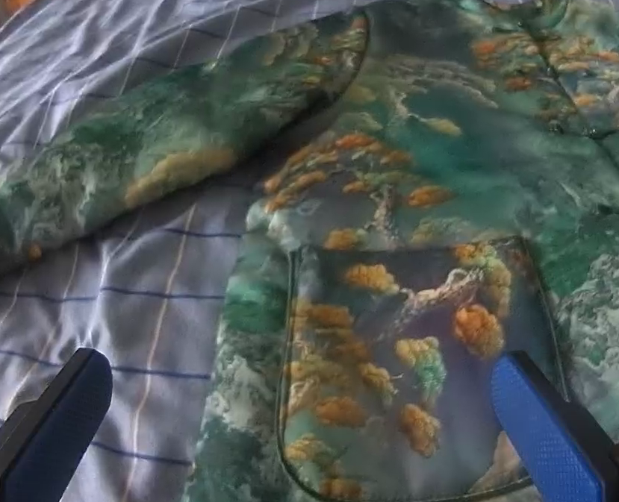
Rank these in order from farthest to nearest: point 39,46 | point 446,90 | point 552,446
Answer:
1. point 39,46
2. point 446,90
3. point 552,446

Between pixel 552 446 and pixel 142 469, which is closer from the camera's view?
pixel 552 446

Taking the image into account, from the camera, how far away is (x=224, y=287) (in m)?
0.282

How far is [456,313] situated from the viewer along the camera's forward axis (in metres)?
0.223

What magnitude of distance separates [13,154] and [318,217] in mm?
369

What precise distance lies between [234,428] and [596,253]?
8.56 inches

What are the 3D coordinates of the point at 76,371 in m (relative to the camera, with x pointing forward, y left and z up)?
(0.095, 0.054, -0.029)

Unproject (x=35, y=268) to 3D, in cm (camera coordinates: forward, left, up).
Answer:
(31.5, 21.3, -1.6)

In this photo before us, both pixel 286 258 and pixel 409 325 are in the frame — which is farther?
pixel 286 258

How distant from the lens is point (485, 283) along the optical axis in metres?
0.230

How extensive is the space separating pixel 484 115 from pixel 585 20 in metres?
0.263

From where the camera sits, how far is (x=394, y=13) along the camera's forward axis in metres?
0.446

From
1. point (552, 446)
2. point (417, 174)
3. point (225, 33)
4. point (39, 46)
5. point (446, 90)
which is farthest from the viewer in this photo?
point (39, 46)

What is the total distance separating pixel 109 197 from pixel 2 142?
25.7 centimetres

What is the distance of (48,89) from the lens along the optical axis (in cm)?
49.7

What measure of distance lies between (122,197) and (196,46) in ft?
0.857

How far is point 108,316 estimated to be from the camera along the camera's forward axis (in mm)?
265

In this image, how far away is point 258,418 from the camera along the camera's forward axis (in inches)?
7.86

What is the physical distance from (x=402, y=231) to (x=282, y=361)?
0.344 ft

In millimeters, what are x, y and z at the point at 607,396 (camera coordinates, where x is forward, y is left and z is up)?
(183, -145, -73)

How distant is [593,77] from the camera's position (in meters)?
0.361

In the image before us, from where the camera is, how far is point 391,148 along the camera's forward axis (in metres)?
0.325

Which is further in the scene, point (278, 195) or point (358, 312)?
point (278, 195)
